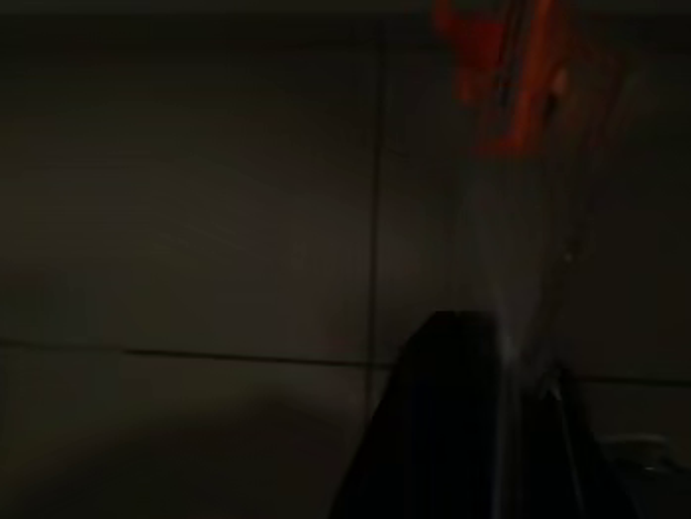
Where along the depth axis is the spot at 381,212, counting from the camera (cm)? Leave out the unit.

66

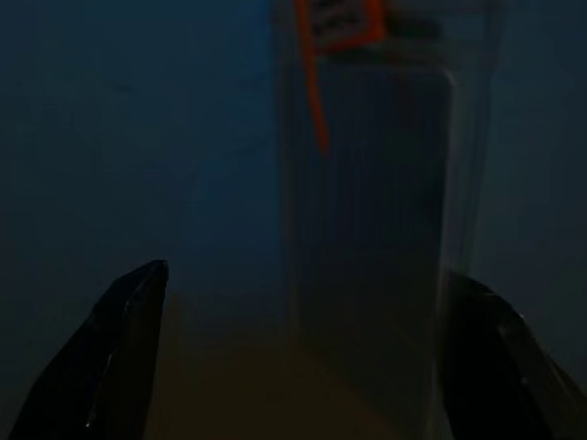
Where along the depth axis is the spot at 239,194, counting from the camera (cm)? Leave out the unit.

13

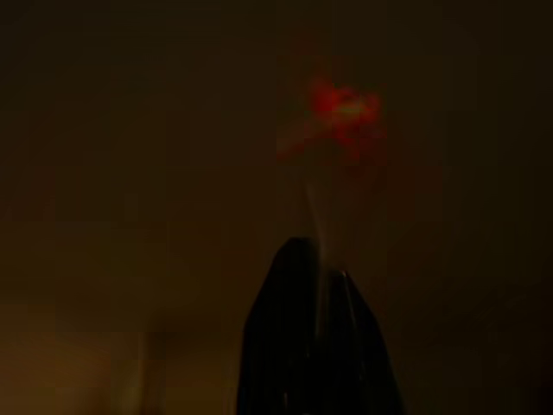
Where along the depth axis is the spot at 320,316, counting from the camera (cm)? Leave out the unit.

8

